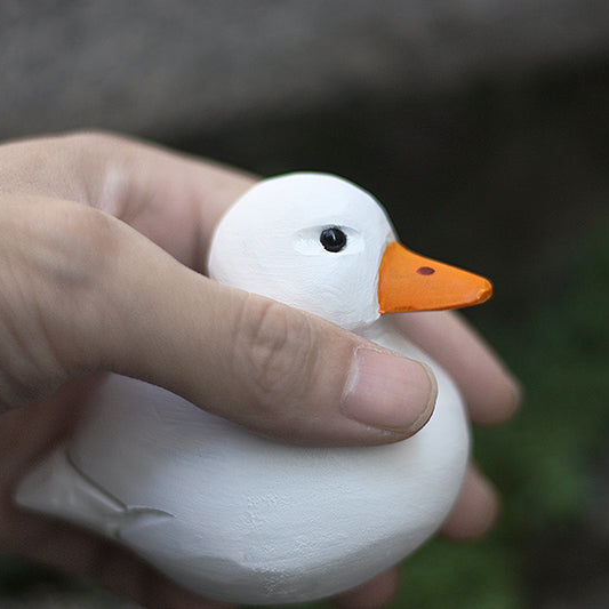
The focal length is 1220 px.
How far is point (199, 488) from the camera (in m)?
0.22
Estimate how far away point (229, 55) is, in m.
0.33
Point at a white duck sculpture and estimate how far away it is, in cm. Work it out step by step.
Pixel: (246, 475)
Opposite edges: (170, 575), (400, 246)
Size in the image = √((400 − 170)² + (575 − 246)²) = 401 px
Real size ≈ 7.3 cm
Depth = focal length × real size ÷ size in the image = 1220 × 7.3 ÷ 401 = 22.2 cm
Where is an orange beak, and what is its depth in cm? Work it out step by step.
Pixel: (425, 283)
Opposite edges: (378, 278), (490, 293)
Size in the image = √((490 − 378)² + (293 − 278)²) = 113 px
Real size ≈ 2.1 cm
Depth = focal length × real size ÷ size in the image = 1220 × 2.1 ÷ 113 = 22.7 cm
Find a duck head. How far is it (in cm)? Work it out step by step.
Pixel: (331, 255)
Opposite edges: (219, 223), (487, 298)
Size in the image = √((487 − 219)² + (298 − 223)²) = 278 px
Real size ≈ 5.1 cm
Depth = focal length × real size ÷ size in the image = 1220 × 5.1 ÷ 278 = 22.4 cm
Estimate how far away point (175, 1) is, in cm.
32.6
